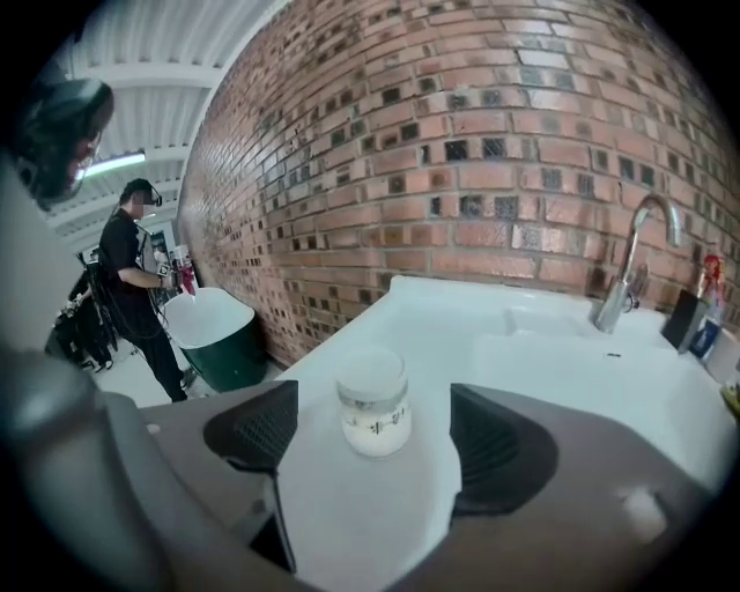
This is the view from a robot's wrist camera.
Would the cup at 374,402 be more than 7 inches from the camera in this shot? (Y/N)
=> N
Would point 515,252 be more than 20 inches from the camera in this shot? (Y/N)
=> N
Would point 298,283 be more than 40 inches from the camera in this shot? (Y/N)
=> N
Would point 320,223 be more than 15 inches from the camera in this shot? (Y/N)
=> Y
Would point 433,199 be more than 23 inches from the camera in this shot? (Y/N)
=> N
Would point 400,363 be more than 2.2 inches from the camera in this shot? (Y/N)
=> Y
